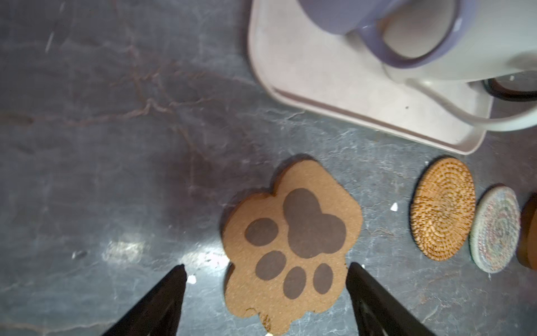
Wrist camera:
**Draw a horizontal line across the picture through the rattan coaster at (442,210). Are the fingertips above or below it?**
The fingertips appear below the rattan coaster at (442,210) in the picture.

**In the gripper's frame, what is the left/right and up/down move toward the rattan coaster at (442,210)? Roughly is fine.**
To line the gripper up with the rattan coaster at (442,210) in its own frame, it should move 19 cm right and 5 cm down.

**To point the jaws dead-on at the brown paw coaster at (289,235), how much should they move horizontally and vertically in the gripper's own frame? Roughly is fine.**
The gripper should go 2 cm right and 2 cm down.

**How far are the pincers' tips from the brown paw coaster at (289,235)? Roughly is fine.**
roughly 6 cm

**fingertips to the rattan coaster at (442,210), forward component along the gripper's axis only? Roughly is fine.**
10 cm.

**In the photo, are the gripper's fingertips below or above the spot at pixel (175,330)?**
In the photo, the gripper's fingertips are above the spot at pixel (175,330).

